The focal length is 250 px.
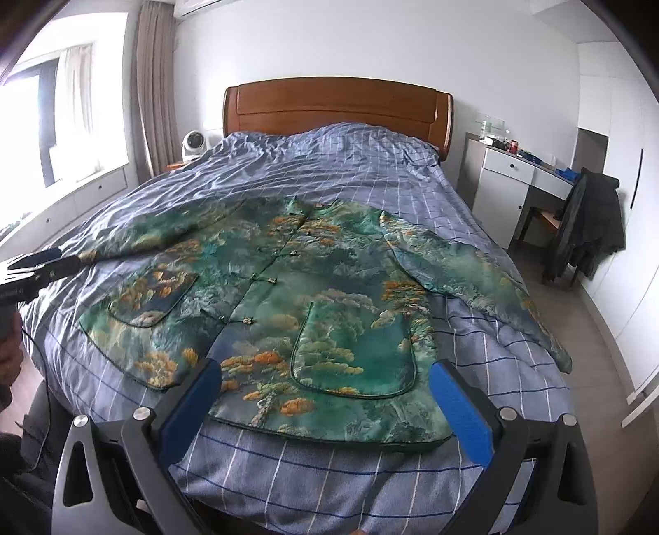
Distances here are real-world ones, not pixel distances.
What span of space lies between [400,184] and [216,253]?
0.81 meters

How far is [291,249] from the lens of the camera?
492 millimetres

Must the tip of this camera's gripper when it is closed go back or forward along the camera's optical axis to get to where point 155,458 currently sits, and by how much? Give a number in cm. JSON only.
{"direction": "back", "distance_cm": 8.6}

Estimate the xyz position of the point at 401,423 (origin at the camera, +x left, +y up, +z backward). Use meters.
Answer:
(-0.071, -0.129, -0.201)

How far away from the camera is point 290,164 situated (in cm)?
120.8

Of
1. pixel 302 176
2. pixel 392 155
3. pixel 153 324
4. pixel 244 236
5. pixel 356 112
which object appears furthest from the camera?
pixel 356 112

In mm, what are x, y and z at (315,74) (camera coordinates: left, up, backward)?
(68, 1673, -1490)

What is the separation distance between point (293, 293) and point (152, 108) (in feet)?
8.38

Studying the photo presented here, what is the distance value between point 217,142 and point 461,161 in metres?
2.21

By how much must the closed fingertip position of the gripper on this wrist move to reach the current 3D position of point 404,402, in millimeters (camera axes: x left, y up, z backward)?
(-78, -80, -93)

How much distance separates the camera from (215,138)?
77.79 inches

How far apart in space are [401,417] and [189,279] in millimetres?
374

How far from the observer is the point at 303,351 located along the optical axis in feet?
0.93

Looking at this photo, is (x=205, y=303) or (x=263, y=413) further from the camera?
(x=205, y=303)

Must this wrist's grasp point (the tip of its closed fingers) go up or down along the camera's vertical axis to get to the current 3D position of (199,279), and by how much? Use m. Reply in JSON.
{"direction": "up", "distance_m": 0.045}

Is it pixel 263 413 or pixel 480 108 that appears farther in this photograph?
pixel 480 108

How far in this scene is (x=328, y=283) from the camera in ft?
1.31

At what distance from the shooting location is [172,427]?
6.1 centimetres

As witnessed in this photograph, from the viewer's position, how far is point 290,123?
5.440ft

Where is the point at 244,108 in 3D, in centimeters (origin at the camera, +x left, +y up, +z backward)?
(66.4, 145.7, -164.4)

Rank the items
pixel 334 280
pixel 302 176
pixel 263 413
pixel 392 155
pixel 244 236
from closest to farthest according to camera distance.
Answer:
pixel 263 413 → pixel 334 280 → pixel 244 236 → pixel 302 176 → pixel 392 155

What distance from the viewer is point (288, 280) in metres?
0.39

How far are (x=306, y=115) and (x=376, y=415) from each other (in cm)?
199.2

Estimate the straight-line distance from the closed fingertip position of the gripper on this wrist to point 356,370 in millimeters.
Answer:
151

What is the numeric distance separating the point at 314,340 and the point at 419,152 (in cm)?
139.1

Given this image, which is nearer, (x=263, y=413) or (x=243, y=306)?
(x=263, y=413)

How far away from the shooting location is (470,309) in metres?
0.38
